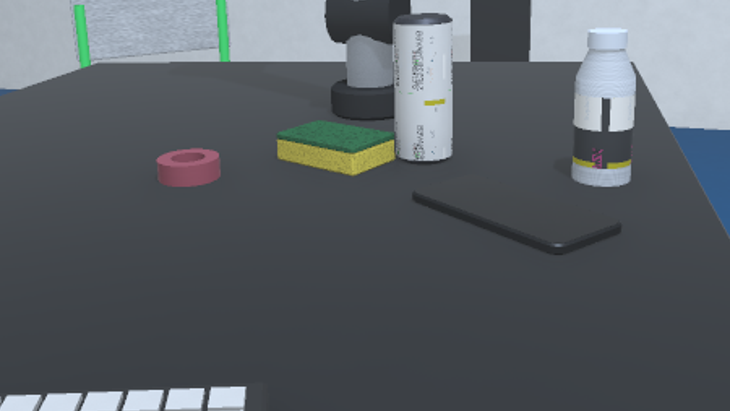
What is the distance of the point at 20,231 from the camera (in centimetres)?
61.2

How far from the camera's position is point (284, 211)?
644mm

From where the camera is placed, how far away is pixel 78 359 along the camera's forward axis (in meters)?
0.432

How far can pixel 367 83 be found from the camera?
92.3cm

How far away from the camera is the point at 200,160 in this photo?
72.0 cm

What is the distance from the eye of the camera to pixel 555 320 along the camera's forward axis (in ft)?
1.546

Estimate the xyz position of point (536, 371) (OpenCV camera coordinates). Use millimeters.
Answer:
(84, 81, 422)

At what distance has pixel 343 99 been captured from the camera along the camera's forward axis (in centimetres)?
92.1

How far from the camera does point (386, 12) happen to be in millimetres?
876

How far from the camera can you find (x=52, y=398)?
0.366m
